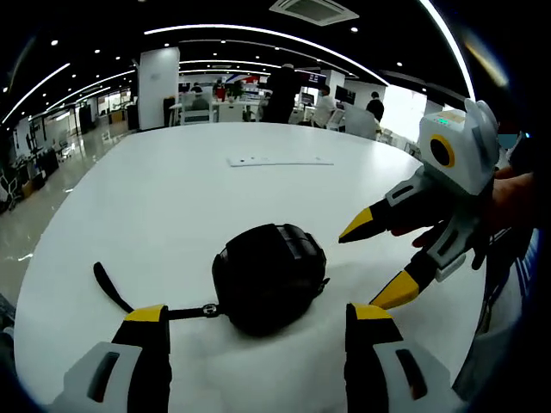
Question: So how far away from us is point (343, 344) in this picture?
Answer: ~0.13 meters

Question: Could you tell me how far apart point (343, 344) and point (391, 113) really are?
Answer: ~6.52 meters

Question: Given point (227, 118) and point (343, 80), return the one closer to the camera.
Answer: point (227, 118)

